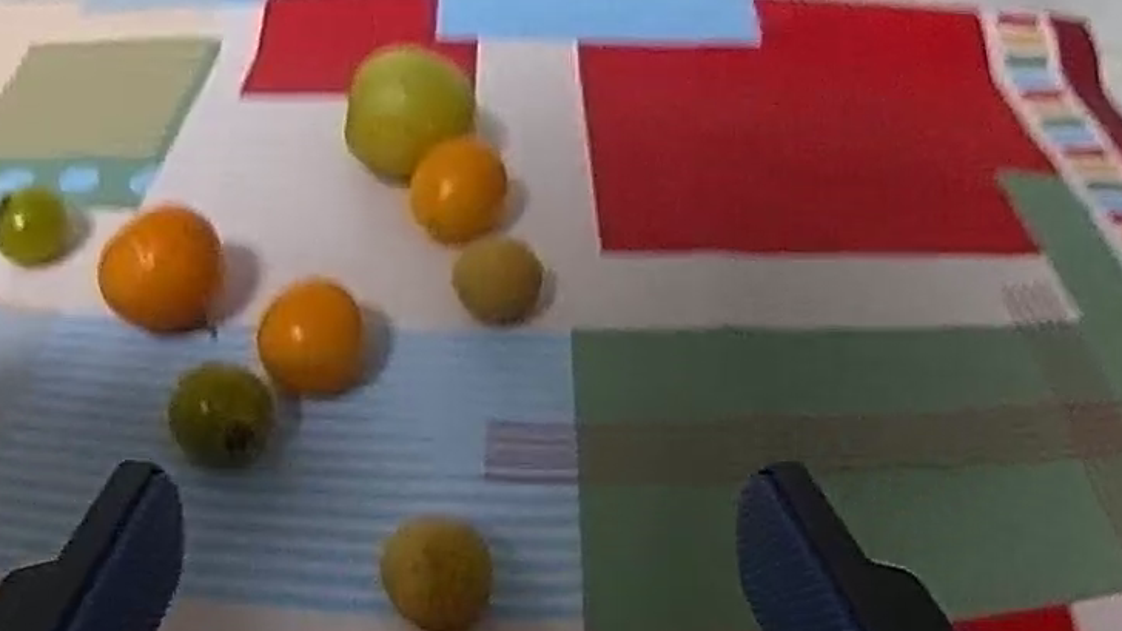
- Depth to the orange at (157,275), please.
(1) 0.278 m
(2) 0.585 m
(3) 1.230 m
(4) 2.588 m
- 1
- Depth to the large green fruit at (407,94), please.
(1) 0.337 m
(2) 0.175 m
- 1
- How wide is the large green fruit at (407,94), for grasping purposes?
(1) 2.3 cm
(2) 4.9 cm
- 2
